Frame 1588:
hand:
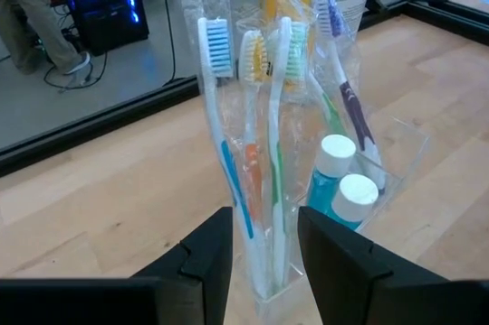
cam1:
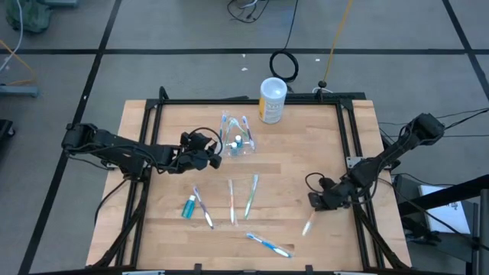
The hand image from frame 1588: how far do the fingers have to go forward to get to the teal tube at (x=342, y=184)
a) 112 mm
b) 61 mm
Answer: b) 61 mm
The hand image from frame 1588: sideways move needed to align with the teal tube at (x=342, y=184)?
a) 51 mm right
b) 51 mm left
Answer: a) 51 mm right
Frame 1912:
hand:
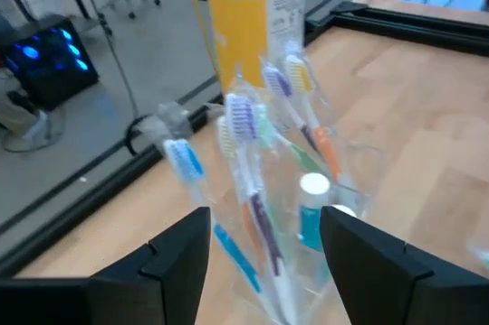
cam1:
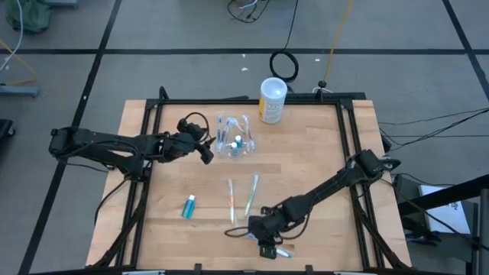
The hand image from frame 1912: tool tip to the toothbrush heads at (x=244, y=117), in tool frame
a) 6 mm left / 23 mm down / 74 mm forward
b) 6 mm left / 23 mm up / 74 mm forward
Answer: b) 6 mm left / 23 mm up / 74 mm forward
